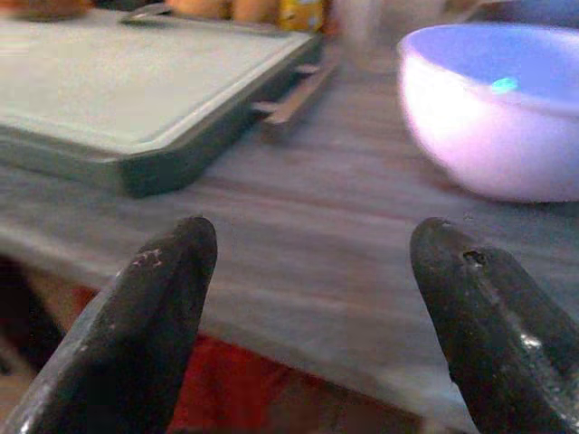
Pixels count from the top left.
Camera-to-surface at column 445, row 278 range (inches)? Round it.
Close to 3 inches.
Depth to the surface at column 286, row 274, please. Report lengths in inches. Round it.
The camera is 6 inches from the surface at column 286, row 274.
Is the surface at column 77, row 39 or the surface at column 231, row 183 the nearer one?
Looks like the surface at column 231, row 183.
